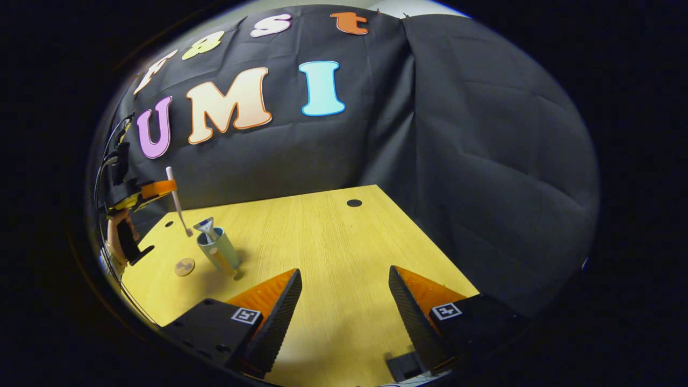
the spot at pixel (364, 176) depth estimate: 0.751 m
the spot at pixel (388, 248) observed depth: 0.395 m
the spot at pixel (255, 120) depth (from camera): 0.522 m
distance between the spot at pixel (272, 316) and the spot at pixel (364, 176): 0.719 m
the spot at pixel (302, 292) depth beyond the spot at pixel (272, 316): 0.217 m
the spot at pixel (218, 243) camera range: 0.291 m
